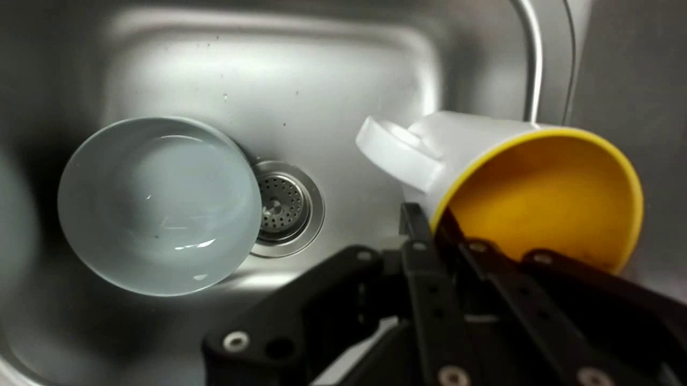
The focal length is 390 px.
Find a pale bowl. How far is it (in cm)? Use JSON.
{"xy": [161, 209], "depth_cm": 43.4}
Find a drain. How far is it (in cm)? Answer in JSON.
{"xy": [282, 203], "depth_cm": 45.5}
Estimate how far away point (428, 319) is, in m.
0.086
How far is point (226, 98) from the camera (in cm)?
41.3
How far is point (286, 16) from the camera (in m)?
0.390
